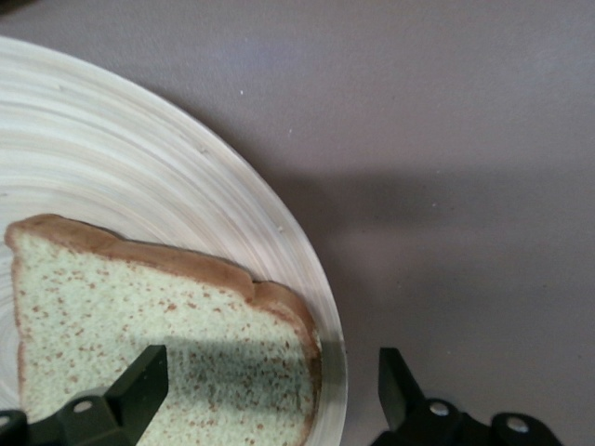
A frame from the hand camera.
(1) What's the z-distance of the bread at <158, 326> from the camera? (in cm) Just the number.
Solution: 15.3
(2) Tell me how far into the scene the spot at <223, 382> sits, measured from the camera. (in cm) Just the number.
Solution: 15.5
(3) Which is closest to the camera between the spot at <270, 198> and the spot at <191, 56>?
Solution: spot at <270, 198>
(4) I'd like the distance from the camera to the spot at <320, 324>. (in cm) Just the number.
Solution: 15.8
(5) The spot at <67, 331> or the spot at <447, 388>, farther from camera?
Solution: spot at <447, 388>
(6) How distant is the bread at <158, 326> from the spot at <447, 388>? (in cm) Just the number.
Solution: 16.6
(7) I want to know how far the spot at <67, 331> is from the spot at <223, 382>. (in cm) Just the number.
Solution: 7.4
